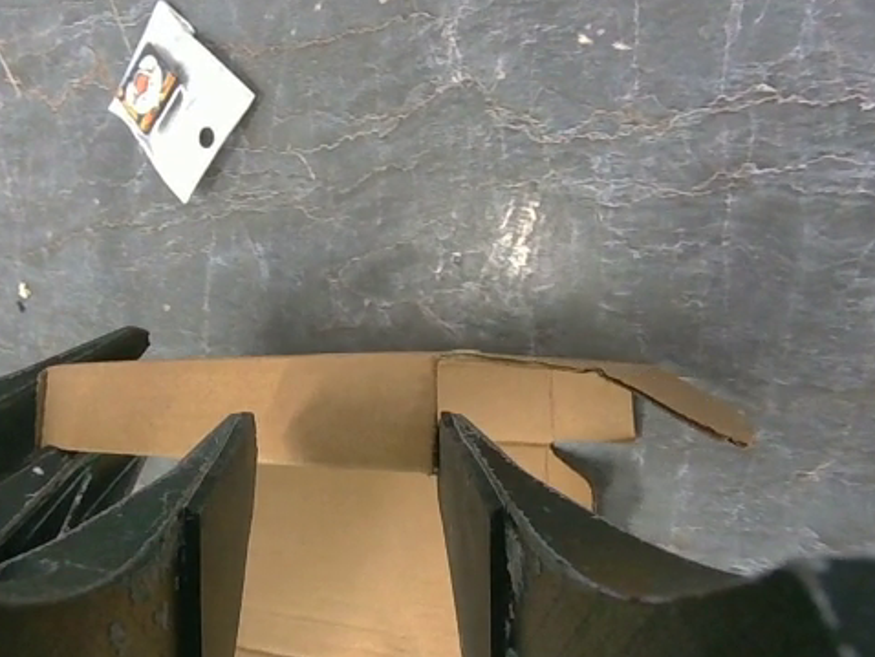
1. Coming at the small white card at x=180, y=101 from the side opposite the gripper: is that from the right or left in the image?
Left
2. A hand reaching in from which edge of the photo is more likely to knock the small white card at x=180, y=101, left or right?
Left
